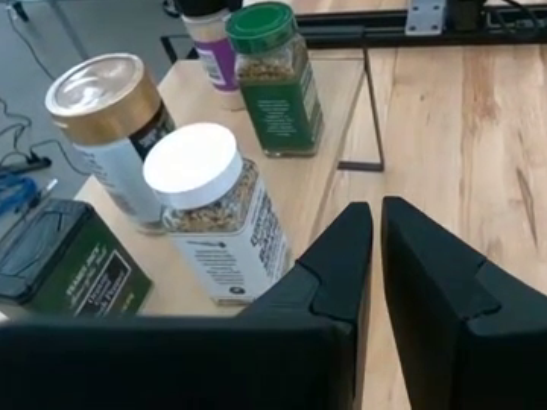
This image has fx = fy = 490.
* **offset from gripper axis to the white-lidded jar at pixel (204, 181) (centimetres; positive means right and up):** [-6.7, -3.5]
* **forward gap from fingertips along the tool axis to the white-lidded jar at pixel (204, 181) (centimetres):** 10.1
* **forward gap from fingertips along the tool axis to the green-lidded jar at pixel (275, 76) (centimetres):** 21.7
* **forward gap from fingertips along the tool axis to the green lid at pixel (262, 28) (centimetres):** 21.5
